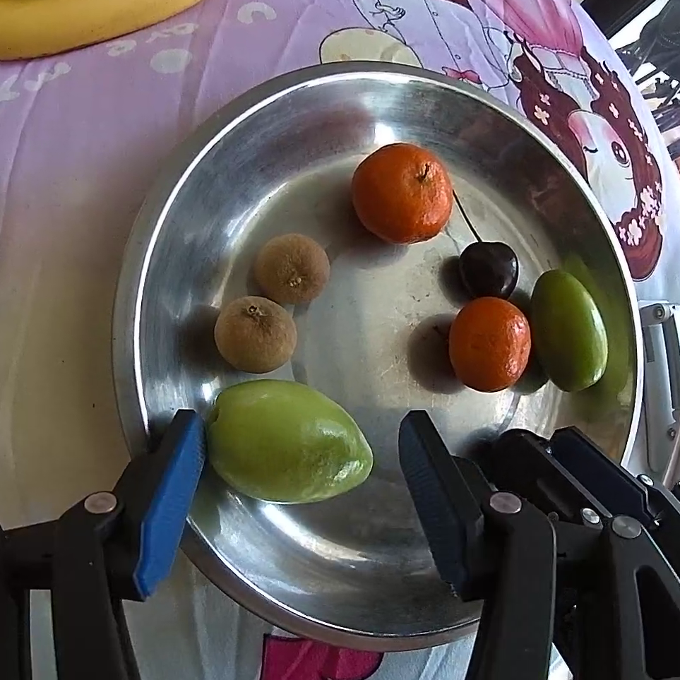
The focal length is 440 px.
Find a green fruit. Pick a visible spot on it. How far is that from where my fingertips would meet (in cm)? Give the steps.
Where the fingertips would meet: at (298, 422), depth ≈ 13.1 cm
Green fruit: at (279, 440), depth ≈ 11.6 cm
Forward = object depth - fingertip depth = 11.6 - 13.1 = -1.5 cm
Right of the fingertips ≈ -0.5 cm
Down from the fingertips ≈ 0.2 cm
Straight-line distance = √(forward² + right² + down²) = √((-1.5)² + (-0.5)² + 0.2²) = 1.6 cm
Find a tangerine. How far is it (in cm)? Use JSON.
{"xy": [400, 188], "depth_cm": 14.6}
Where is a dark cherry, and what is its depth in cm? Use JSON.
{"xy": [486, 265], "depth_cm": 16.7}
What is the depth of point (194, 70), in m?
0.166
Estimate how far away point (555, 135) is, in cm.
21.3
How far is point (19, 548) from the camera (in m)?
0.063
